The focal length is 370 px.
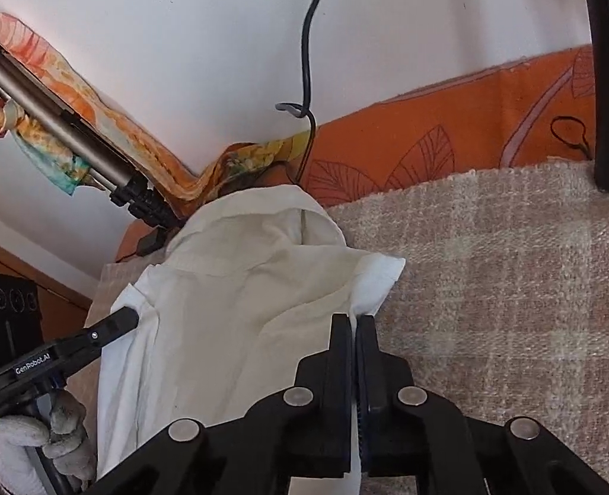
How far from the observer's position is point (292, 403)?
7.9 centimetres

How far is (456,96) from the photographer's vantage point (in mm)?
175

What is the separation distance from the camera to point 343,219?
7.25 inches

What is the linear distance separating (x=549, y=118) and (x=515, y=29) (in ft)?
0.190

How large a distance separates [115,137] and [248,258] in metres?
0.179

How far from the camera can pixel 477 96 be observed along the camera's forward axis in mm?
164

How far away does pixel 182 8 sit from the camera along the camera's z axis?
0.187 metres

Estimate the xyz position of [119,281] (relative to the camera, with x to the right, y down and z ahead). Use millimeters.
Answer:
(-250, 48, 446)

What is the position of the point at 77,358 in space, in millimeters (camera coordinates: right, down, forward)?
(-174, 85, 230)

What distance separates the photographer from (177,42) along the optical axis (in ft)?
0.705

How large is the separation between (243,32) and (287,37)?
29 mm

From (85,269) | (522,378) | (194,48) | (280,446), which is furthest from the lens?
(85,269)

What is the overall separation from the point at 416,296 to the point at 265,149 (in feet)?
0.620

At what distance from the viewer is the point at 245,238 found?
0.220m

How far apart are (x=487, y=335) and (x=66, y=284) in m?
1.803

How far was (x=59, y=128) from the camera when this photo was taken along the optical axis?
0.260m

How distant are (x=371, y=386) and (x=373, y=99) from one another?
0.192 m

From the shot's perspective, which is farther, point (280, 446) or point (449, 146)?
point (449, 146)

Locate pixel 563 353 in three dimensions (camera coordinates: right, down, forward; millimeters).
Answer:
(76, 33, 86)

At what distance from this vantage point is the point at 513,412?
0.089 meters

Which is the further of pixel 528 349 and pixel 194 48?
pixel 194 48

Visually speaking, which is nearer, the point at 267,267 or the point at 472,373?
the point at 472,373

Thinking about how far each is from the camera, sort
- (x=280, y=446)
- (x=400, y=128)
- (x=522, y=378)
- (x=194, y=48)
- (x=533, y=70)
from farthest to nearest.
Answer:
(x=194, y=48)
(x=400, y=128)
(x=533, y=70)
(x=522, y=378)
(x=280, y=446)
